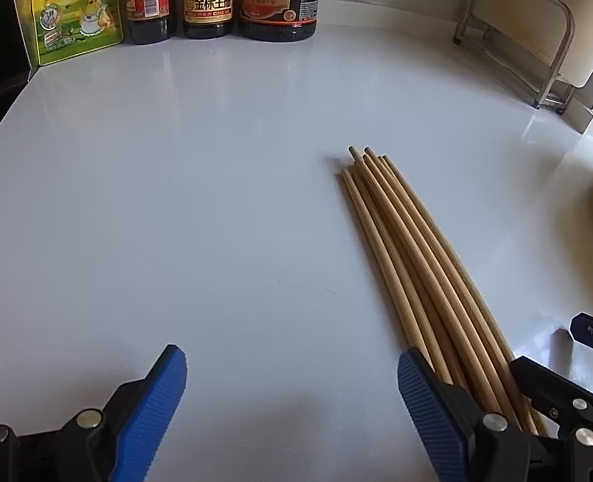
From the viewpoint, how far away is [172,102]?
266 mm

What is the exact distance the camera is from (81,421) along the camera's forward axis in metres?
0.064

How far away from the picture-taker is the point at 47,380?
0.121 m

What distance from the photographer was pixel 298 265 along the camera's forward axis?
176 millimetres

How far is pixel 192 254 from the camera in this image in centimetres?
17.4

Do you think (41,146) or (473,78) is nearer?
(41,146)

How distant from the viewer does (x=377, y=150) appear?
0.247 metres

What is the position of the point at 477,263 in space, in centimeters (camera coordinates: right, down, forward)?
(11.1, 1.3, 19.0)

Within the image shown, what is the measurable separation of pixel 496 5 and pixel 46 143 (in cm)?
62.3

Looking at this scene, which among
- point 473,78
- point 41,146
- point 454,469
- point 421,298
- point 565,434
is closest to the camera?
point 454,469

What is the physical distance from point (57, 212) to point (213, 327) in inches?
5.22

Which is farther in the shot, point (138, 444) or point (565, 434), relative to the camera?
point (565, 434)

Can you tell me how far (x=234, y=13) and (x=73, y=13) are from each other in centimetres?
21.5

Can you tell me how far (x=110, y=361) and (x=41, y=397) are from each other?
42mm

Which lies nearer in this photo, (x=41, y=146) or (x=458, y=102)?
(x=41, y=146)

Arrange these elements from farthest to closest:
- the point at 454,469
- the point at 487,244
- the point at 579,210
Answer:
1. the point at 579,210
2. the point at 487,244
3. the point at 454,469

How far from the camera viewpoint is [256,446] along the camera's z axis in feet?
0.395

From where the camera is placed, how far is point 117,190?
0.650 feet

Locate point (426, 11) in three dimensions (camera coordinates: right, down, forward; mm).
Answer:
(216, -386, 454)

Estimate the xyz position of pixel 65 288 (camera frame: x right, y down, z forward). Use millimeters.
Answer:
(-122, 23, 152)

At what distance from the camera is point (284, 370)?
14.2 centimetres

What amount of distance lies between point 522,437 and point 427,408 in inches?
1.27

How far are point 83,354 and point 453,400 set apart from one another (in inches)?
6.00
